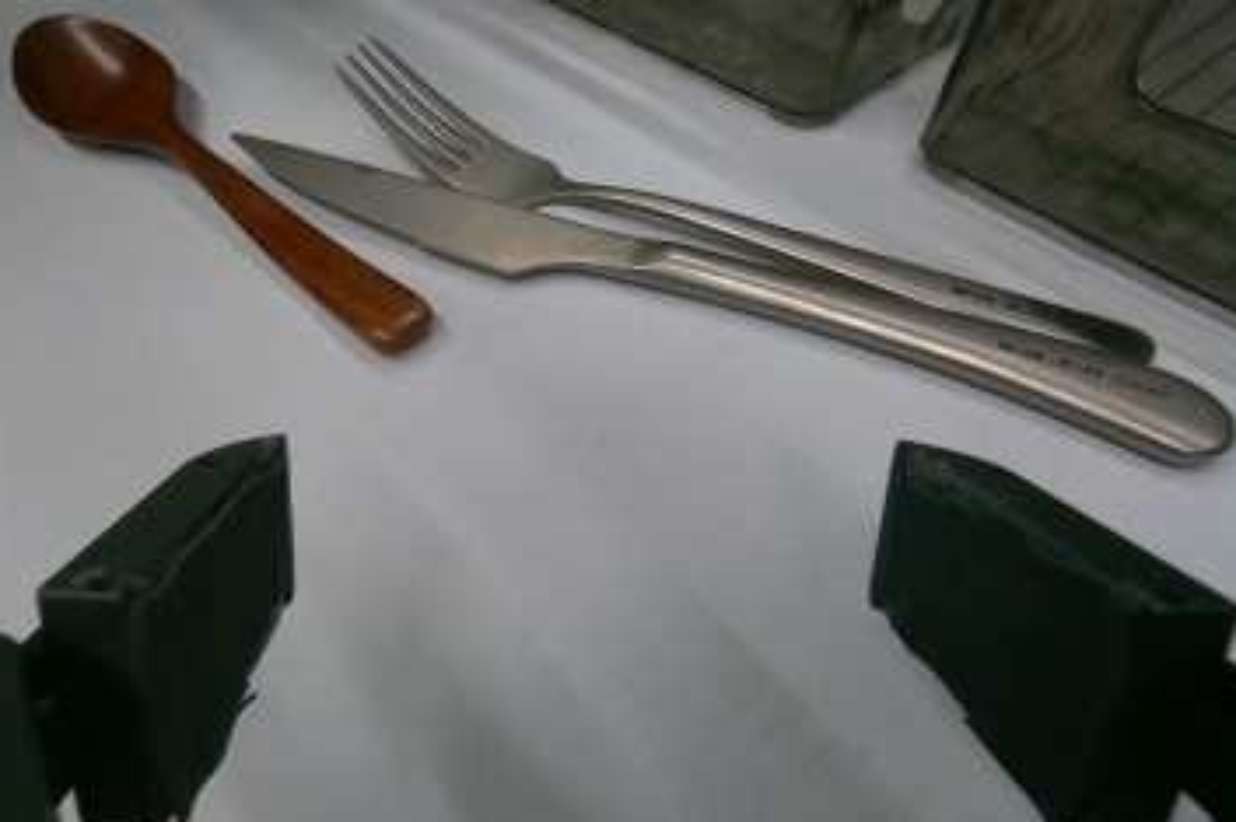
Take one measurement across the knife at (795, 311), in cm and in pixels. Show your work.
Physical size ≈ 21.9 cm
Endpoints: (258, 160), (1231, 435)
Size in the image = sqrt((1231 - 258)^2 + (435 - 160)^2) = 1011 px
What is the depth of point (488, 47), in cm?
24.2
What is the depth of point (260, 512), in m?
0.074
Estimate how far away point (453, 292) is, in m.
0.175
